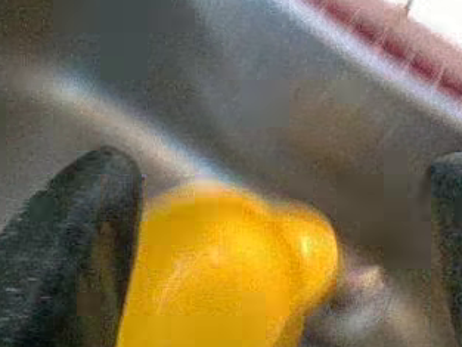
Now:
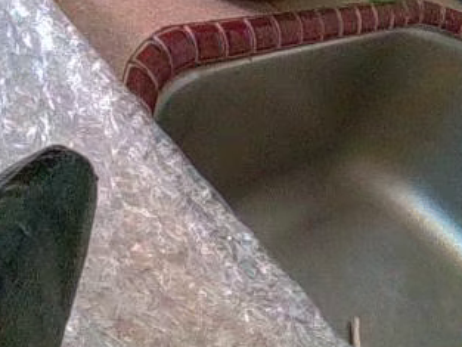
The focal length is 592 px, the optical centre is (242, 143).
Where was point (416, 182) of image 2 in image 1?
[73, 70]
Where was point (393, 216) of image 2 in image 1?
[53, 114]
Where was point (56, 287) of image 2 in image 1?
on the gripper
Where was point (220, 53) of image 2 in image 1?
out of view
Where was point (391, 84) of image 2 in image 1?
out of view
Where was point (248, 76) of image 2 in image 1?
out of view
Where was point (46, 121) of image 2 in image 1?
out of view
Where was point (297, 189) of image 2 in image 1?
out of view
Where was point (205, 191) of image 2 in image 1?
out of view
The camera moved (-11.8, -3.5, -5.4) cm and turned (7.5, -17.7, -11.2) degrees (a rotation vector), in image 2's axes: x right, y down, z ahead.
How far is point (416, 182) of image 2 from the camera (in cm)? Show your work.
In image 1: (73, 70)
Lens distortion: small
Without the rotation = (73, 70) rotated by (-7.5, 17.7, 11.2) degrees = (269, 137)
Disparity in x = 269 - 416 = -147 px
Pixels from centre = 269 - 242 = 27 px
Depth = (focal length · move right - pixels from centre · move ahead) / disparity = (592 · (-11.8) - 27 · (-5.4)) / (-147) = (-6985.6 - (-145.8)) / (-147) = -6839.8 / (-147) = 46.5 cm
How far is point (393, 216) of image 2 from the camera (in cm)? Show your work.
In image 1: (53, 114)
Lens distortion: small
Without the rotation = (53, 114) rotated by (-7.5, 17.7, 11.2) degrees = (242, 174)
Disparity in x = 242 - 393 = -151 px
Pixels from centre = 242 - 242 = 0 px
Depth = (focal length · move right - pixels from centre · move ahead) / disparity = (592 · (-11.8) - 0 · (-5.4)) / (-151) = (-6985.6 - 0) / (-151) = -6985.6 / (-151) = 46.3 cm
